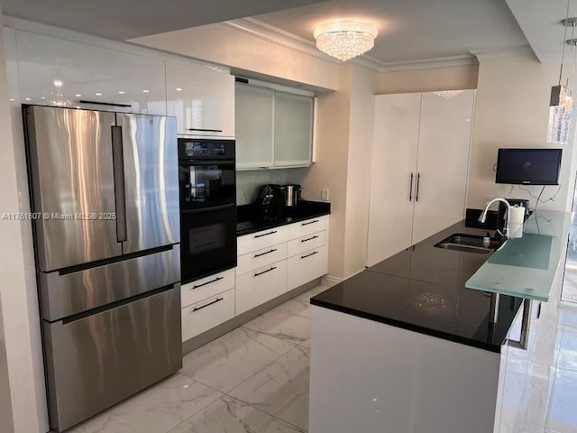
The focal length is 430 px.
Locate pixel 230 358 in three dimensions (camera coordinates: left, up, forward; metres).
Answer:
(0.44, -1.07, 3.22)

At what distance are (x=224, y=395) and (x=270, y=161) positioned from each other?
7.22ft

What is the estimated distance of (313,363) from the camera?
188 centimetres

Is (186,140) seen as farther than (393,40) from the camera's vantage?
No

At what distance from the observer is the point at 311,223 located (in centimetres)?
444

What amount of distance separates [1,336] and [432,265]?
223 cm

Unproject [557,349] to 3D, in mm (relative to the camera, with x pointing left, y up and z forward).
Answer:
(-2126, -1050, 3391)

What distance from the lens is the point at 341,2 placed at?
2.76m

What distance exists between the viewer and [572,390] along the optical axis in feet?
9.37

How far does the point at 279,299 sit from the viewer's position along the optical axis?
14.0 ft

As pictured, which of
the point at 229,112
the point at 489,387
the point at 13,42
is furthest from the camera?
the point at 229,112

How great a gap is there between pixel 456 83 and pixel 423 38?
1.04m

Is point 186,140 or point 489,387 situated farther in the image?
point 186,140

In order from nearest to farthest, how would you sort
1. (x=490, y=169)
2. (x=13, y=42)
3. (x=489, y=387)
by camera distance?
1. (x=489, y=387)
2. (x=13, y=42)
3. (x=490, y=169)

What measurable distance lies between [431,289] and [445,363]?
0.48m

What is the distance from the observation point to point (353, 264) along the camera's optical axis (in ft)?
16.2

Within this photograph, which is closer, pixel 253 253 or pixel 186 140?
pixel 186 140

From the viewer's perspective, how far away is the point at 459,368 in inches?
60.2

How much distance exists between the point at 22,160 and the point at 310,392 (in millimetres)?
1765

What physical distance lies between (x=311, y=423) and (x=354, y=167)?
125 inches

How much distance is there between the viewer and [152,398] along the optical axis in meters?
2.72

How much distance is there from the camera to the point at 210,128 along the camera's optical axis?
3.16 meters

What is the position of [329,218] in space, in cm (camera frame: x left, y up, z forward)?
(-45, -2, 473)
